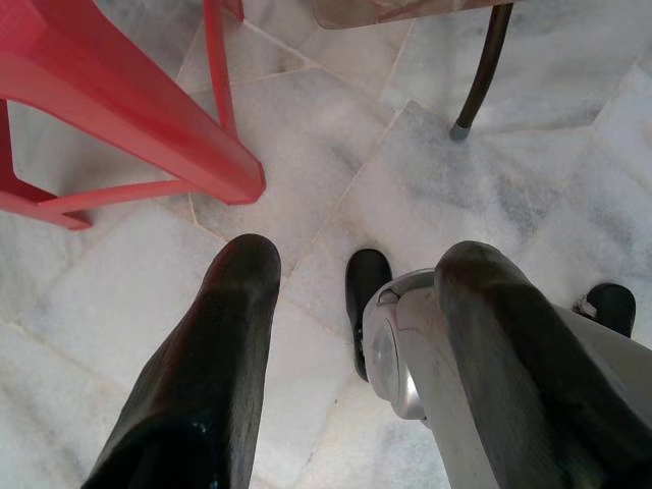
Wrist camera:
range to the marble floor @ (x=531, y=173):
62.3 centimetres
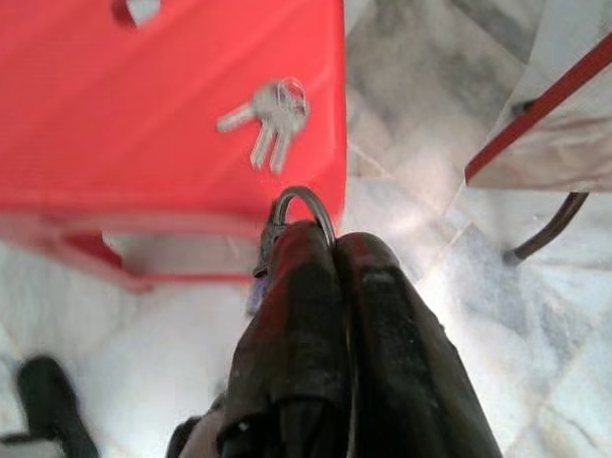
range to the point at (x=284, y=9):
25.6 centimetres
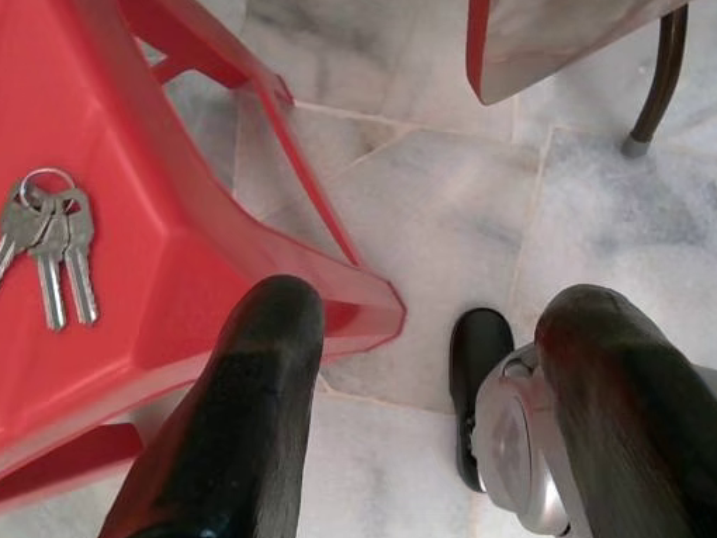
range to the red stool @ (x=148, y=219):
20.6 centimetres
